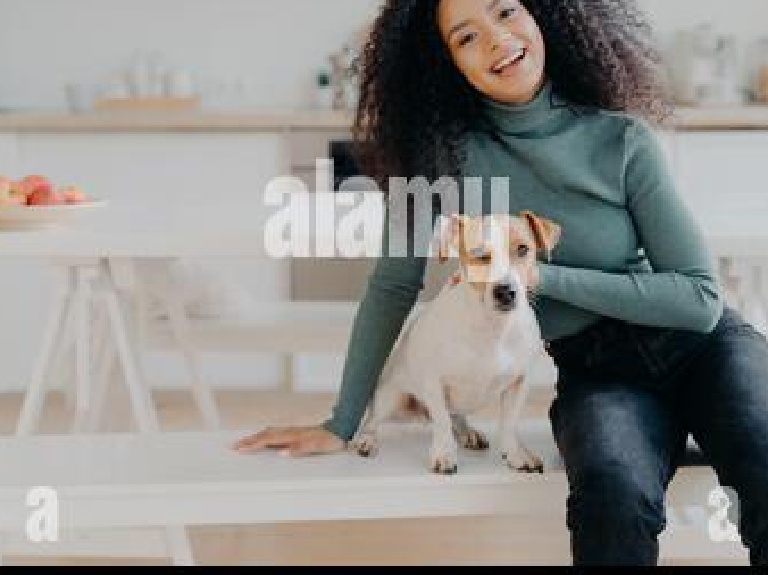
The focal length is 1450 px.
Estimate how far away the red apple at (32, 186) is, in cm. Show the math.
Opposite edges: (15, 188), (53, 188)
Physical size ~ 7.0 cm
Size in the image = 53 - 15 = 38 px
Distance from the camera = focal length * physical size / size in the image = 1450 * 7.0 / 38 = 267.1 cm
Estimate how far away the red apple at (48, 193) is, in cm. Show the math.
Opposite edges: (27, 198), (62, 194)
Physical size ~ 6.5 cm
Size in the image = sqrt((62 - 27)**2 + (198 - 194)**2) = 35 px
Distance from the camera = focal length * physical size / size in the image = 1450 * 6.5 / 35 = 269.3 cm
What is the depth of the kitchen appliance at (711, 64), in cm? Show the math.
Opposite edges: (706, 23), (706, 105)
Physical size ~ 25.6 cm
Size in the image = 105 - 23 = 82 px
Distance from the camera = focal length * physical size / size in the image = 1450 * 25.6 / 82 = 452.7 cm
